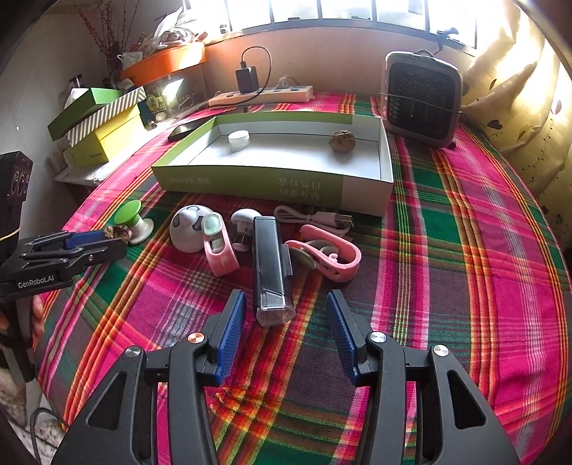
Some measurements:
Input: If you measured from the camera, how much farther would the spot at pixel 255,64 be than the spot at pixel 451,260? I need it in cm. Just the number.
Output: 35.8
Input: If you measured from the camera, how much farther would the spot at pixel 186,262 be than the spot at pixel 261,343? I need it in cm. Just the number.
Output: 4.4
Input: Estimate the camera's range to the spot at pixel 453,275. I need it in cm. Just the number.
Output: 12.6
Input: Range to the spot at pixel 318,235? I need it in cm. Just the number.
Output: 14.5
Input: Now find how far the spot at pixel 391,306 is from the spot at pixel 451,260. I need it in cm. Just the number.
Output: 6.8
Input: depth from camera for the spot at pixel 391,306
I need it in cm. Just the number.
Output: 12.1
